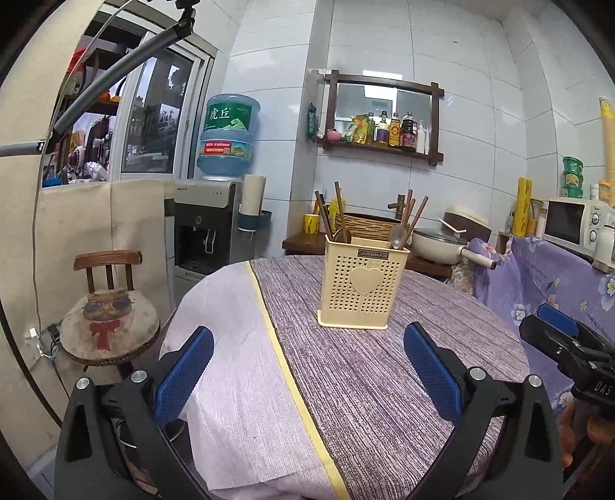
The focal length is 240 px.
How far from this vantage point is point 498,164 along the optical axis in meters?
1.062

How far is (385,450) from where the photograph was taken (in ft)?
0.553

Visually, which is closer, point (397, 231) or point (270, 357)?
point (270, 357)

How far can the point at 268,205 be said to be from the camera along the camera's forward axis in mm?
1115

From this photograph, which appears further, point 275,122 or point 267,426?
point 275,122

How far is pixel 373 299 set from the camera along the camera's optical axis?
15.44 inches

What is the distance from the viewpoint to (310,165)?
129.2cm

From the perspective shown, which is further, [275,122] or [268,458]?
[275,122]

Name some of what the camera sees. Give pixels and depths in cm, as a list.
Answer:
- utensil basket [363, 284]: 38.1 cm

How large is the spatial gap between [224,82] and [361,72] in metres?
0.863

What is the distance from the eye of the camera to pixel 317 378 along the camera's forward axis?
0.908 ft

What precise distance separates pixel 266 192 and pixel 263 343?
89.7 centimetres

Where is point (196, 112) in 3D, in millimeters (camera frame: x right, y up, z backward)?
(-565, 737, -928)

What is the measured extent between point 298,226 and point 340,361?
100.1 centimetres

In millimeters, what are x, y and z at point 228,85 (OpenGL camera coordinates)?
(-446, 970, -1008)

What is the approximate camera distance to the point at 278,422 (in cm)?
20.1

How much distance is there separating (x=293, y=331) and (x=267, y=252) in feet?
2.732

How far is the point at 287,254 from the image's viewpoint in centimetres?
113.9
